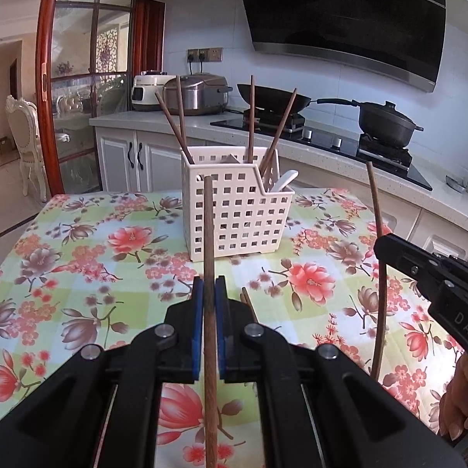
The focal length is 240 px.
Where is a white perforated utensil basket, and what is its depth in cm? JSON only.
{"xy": [250, 216], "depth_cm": 32.4}
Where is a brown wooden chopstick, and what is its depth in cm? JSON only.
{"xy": [183, 144], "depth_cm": 30.5}
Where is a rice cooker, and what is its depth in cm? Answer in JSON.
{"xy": [151, 81], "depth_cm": 114.8}
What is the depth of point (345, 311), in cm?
27.2
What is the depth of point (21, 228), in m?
1.583
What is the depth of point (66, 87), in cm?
104.0
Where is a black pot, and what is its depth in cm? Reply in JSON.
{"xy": [384, 123], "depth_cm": 59.4}
